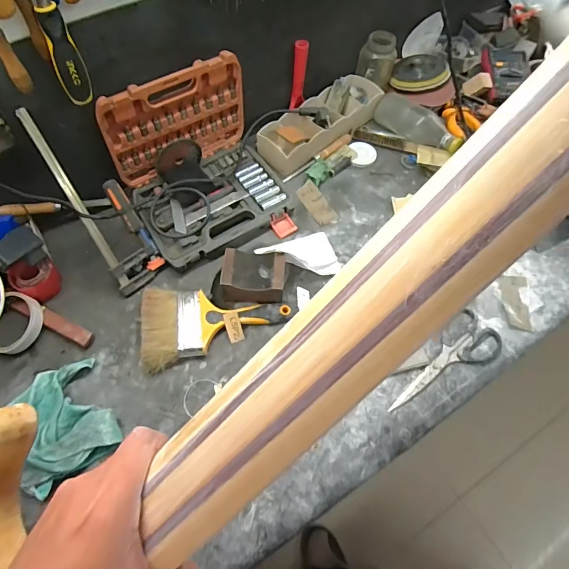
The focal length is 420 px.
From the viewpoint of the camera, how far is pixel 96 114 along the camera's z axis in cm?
57.4

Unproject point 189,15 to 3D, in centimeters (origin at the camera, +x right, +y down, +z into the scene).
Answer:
(-14.1, -39.8, 55.5)

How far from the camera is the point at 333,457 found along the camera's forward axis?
59.5 cm

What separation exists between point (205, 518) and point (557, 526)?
138.1 cm

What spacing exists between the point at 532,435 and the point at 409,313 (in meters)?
1.33

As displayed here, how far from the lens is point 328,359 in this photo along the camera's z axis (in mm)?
196

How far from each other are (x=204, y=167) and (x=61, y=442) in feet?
1.61

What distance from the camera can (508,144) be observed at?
0.16m

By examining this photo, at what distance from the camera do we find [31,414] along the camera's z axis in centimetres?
33.0

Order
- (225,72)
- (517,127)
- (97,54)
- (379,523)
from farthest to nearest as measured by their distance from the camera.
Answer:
(379,523) → (225,72) → (97,54) → (517,127)

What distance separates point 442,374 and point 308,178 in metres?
0.38

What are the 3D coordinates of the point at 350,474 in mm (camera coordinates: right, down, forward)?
(78, 227, 591)

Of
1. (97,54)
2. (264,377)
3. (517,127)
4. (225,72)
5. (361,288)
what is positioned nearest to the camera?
(517,127)

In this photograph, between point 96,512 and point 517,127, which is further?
point 96,512

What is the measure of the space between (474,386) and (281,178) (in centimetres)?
44.2

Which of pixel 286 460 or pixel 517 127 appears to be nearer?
pixel 517 127

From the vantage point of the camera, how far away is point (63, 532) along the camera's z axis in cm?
23.5

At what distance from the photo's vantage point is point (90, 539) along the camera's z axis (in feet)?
0.76

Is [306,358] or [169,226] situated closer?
[306,358]

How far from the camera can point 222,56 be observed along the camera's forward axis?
619mm

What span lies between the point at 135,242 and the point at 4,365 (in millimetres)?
263

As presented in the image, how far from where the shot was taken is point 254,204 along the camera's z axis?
0.73 m

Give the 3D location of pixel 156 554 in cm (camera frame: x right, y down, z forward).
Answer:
(-7.1, 14.1, 25.1)
